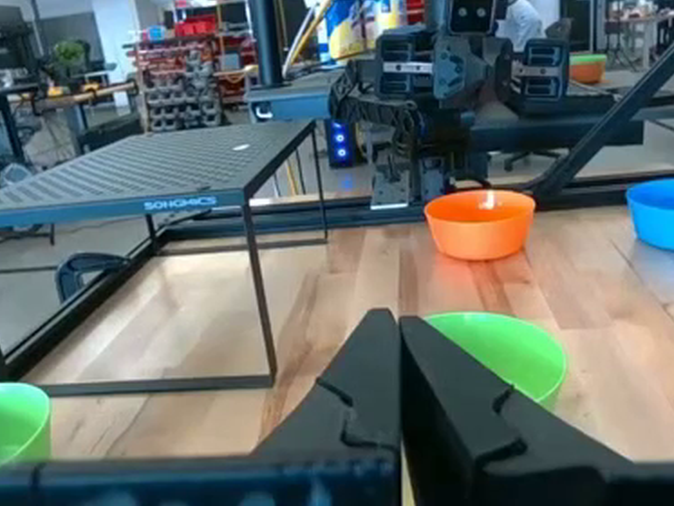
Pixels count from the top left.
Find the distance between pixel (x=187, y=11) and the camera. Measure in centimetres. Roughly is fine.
Roughly 339 cm

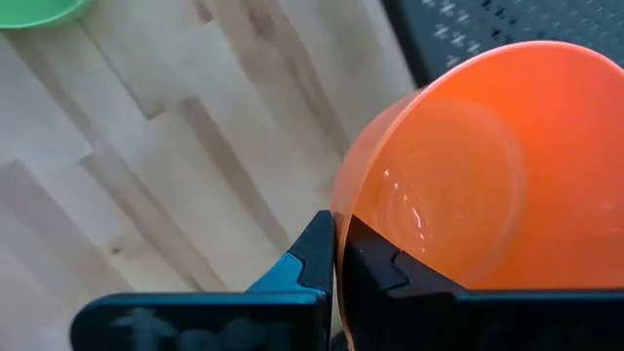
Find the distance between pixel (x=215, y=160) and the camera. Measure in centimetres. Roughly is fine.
Roughly 27 cm

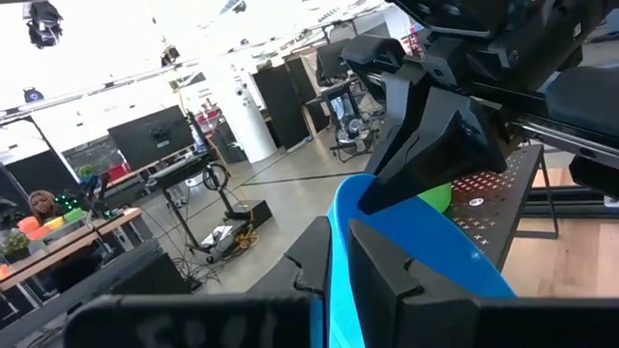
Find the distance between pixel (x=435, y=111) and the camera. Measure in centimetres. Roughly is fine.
Roughly 16 cm

